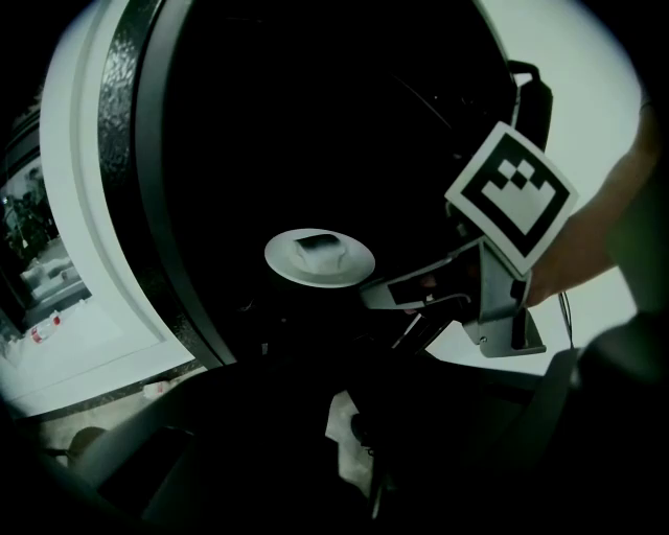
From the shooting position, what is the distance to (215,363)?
0.359ft

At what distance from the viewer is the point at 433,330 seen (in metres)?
0.295

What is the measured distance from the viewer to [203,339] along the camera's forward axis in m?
0.088

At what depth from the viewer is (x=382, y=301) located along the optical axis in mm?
139
